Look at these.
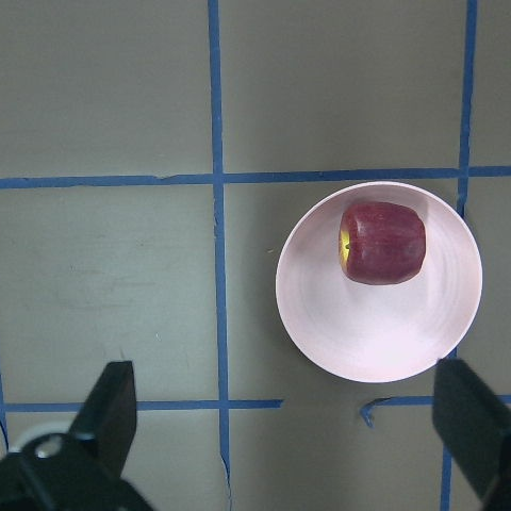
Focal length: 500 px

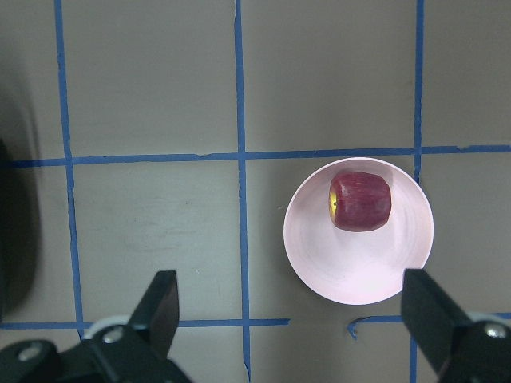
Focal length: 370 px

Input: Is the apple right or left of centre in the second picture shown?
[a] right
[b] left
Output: [a] right
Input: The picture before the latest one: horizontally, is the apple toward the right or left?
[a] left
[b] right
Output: [b] right
